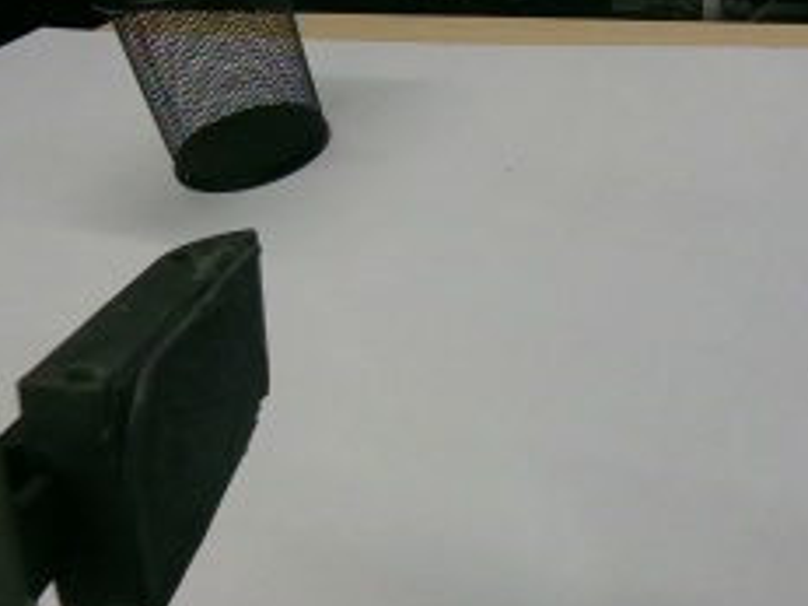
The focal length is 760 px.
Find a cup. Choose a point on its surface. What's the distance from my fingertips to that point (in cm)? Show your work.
Where the fingertips would meet: pixel (545, 271), depth ≈ 11.2 cm
Cup: pixel (218, 61), depth ≈ 33.8 cm
Forward = object depth - fingertip depth = 33.8 - 11.2 = 22.6 cm
Right of the fingertips ≈ -12.7 cm
Down from the fingertips ≈ -8.0 cm
Straight-line distance = sqrt(forward^2 + right^2 + down^2) = sqrt(22.6^2 + (-12.7)^2 + (-8.0)^2) = 27.1 cm
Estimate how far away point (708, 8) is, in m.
1.659
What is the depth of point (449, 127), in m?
0.393
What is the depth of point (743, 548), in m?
0.188
